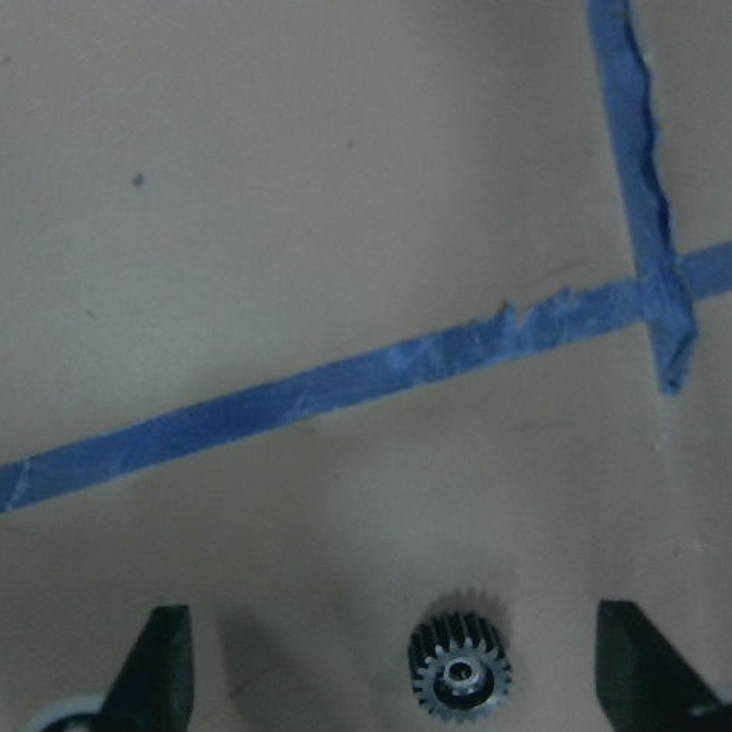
**Question:** how far the small black toothed bearing gear from gripper fingers
Use mm. No need to be exact. Write numbers in words.
**Answer:** Seventeen millimetres

